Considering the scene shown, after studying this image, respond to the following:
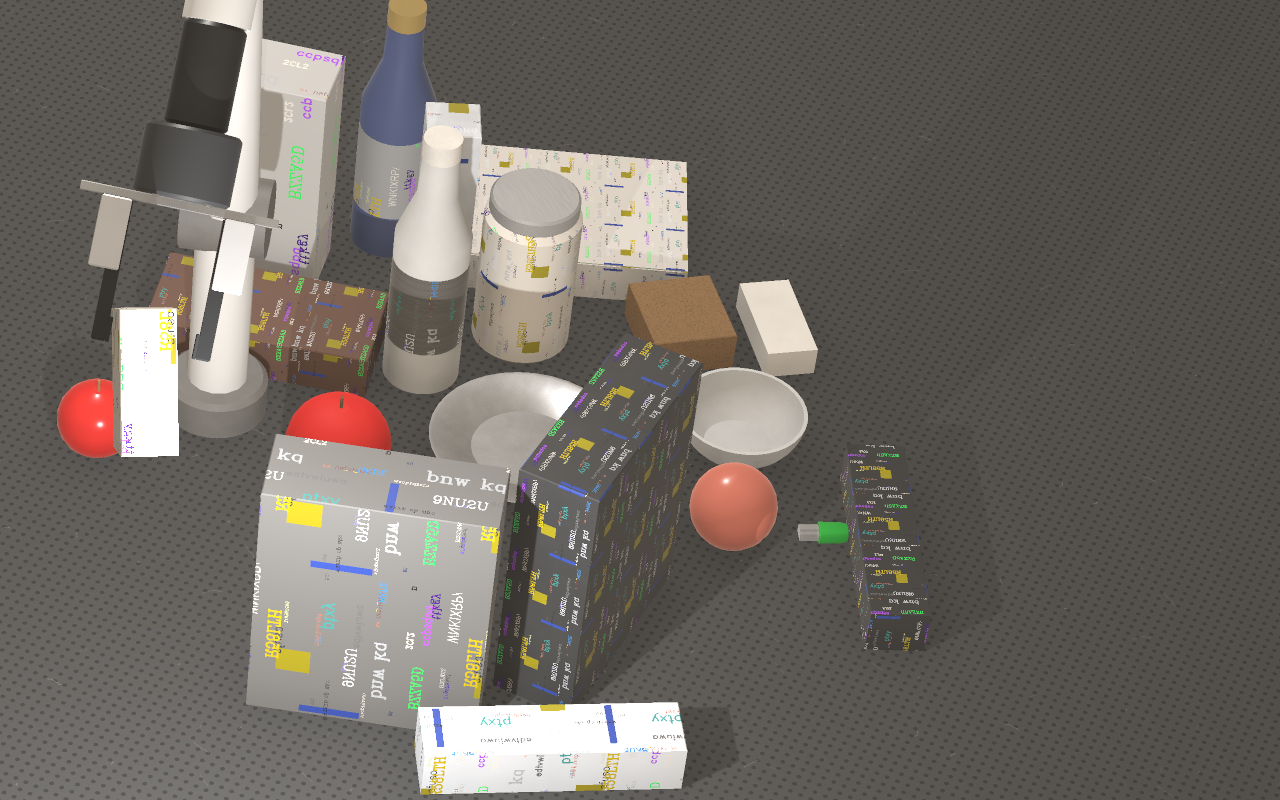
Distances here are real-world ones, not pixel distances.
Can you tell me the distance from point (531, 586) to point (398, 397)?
35.0cm

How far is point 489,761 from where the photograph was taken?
3.071 metres

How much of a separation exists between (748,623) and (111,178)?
693mm

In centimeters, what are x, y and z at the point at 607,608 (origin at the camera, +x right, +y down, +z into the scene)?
(-2.3, 15.0, 314.5)

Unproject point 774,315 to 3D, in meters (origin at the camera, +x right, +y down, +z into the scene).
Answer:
(0.108, -0.068, 3.487)

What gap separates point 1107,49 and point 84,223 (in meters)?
0.938

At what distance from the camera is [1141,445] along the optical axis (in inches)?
135.98

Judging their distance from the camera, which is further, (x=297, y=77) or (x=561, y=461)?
(x=297, y=77)

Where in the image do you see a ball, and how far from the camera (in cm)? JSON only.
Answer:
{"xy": [733, 506], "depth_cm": 326.5}

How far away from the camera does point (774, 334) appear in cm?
346.9

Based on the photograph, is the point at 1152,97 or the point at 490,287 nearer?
the point at 490,287

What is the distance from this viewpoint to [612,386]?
10.204 ft

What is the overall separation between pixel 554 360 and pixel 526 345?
0.037 meters

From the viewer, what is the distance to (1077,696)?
3.233 m

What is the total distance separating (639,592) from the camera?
321.4 cm

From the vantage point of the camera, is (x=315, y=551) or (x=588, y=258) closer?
(x=315, y=551)

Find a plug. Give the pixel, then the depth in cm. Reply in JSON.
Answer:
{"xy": [824, 532], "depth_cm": 331.8}

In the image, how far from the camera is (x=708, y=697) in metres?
3.190

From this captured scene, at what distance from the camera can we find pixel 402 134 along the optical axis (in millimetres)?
3444
